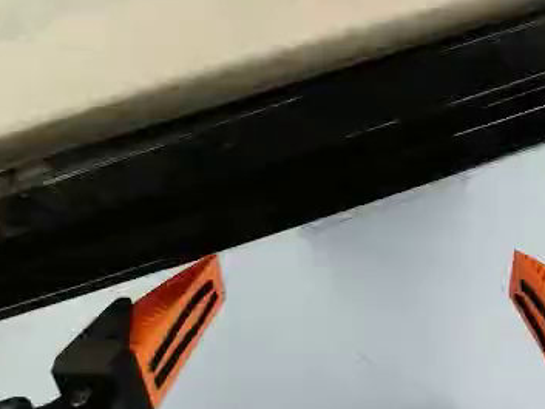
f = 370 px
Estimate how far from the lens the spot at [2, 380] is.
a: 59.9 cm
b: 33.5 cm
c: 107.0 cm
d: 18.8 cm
c
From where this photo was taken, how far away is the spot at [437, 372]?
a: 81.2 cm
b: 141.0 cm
a
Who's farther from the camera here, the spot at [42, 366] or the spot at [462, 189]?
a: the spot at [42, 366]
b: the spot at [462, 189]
a
